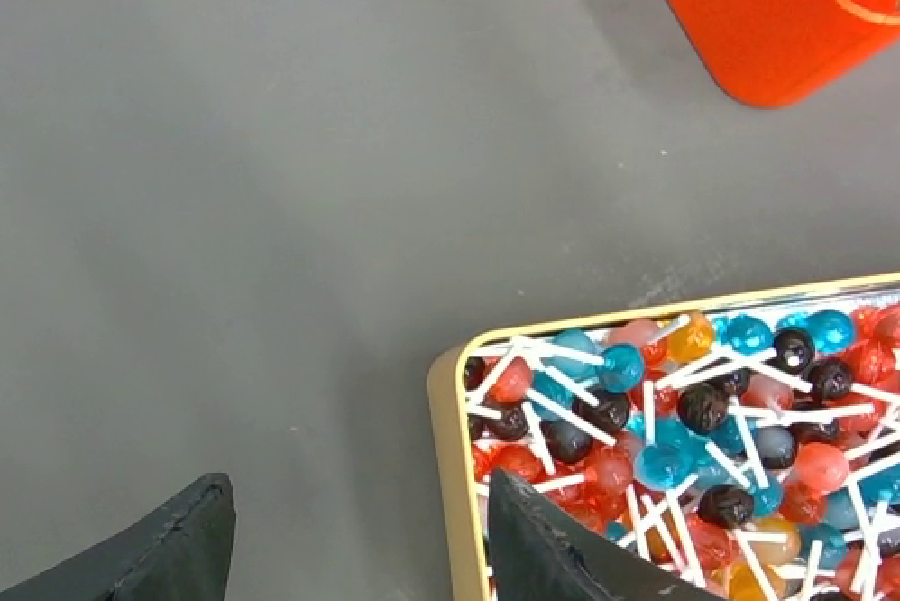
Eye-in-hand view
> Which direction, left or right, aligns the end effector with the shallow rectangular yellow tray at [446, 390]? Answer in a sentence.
For alignment with the shallow rectangular yellow tray, the direction of travel is right.
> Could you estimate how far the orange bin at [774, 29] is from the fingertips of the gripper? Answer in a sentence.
From the fingertips, the distance to the orange bin comes to 177 millimeters.
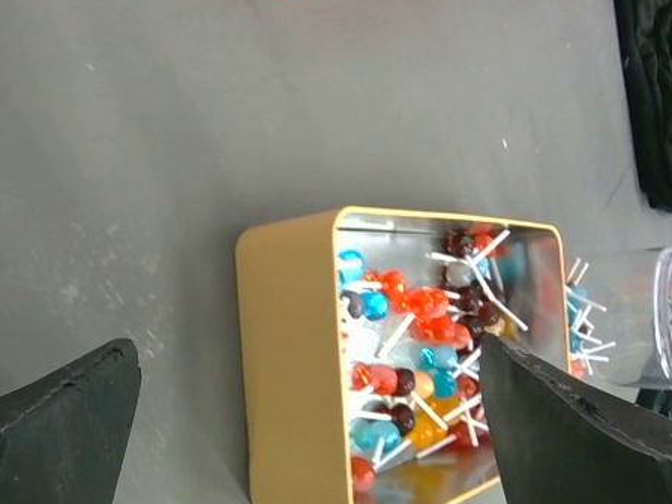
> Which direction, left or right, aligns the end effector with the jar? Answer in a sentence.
For alignment with the jar, the direction of travel is right.
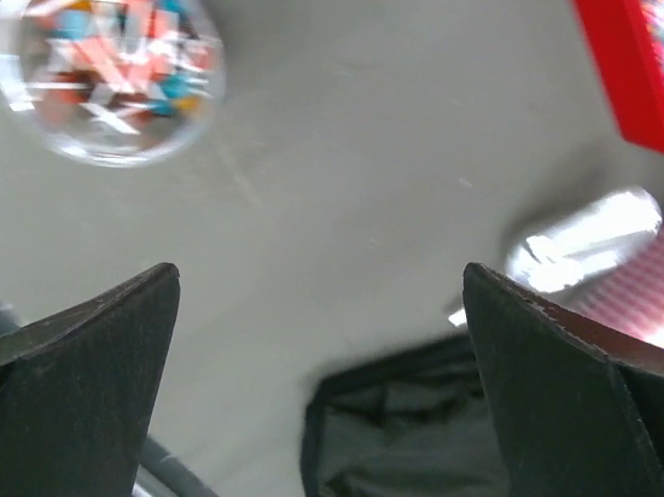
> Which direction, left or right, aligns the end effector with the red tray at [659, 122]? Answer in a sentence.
For alignment with the red tray, the direction of travel is right.
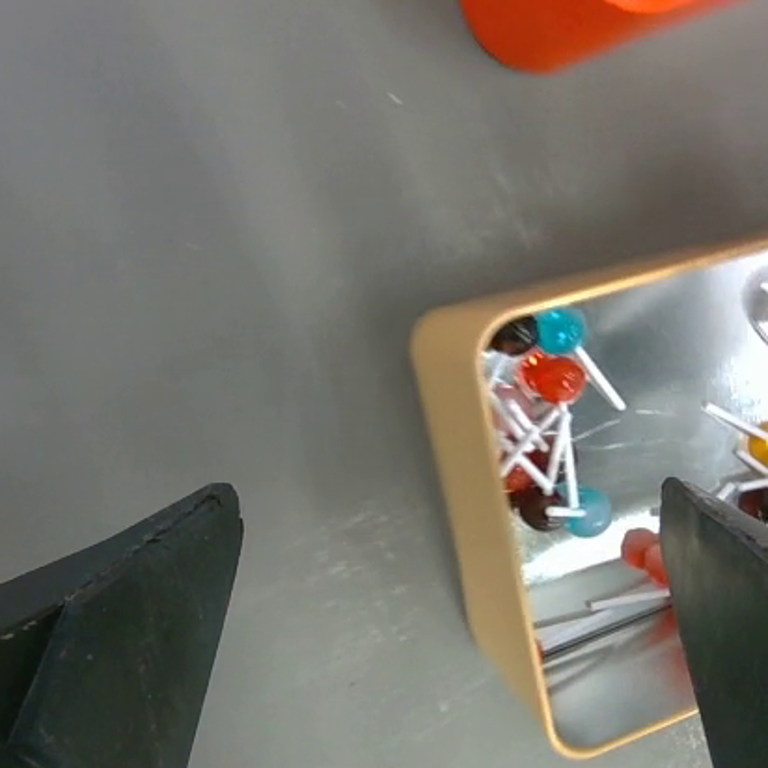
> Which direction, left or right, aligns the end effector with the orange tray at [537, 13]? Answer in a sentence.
For alignment with the orange tray, the direction of travel is right.
